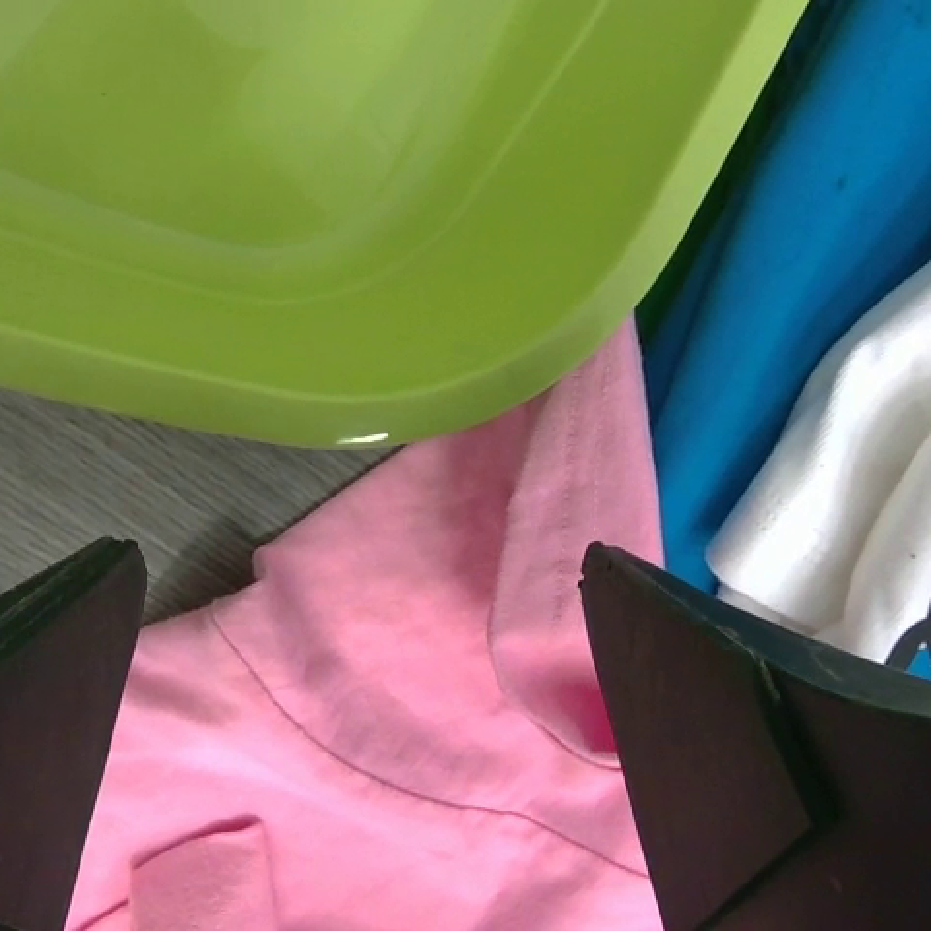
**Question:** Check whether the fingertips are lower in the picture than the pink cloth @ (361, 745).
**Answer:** no

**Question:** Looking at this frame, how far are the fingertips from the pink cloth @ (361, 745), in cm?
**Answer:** 9.2 centimeters

